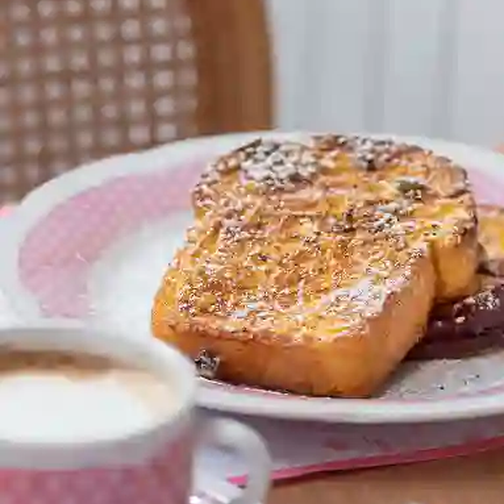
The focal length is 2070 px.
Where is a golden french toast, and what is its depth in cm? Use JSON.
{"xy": [316, 262], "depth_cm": 83.8}
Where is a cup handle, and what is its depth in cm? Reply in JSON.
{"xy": [255, 475], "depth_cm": 65.9}
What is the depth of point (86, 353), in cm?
66.0
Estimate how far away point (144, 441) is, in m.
0.615
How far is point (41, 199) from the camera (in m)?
0.925
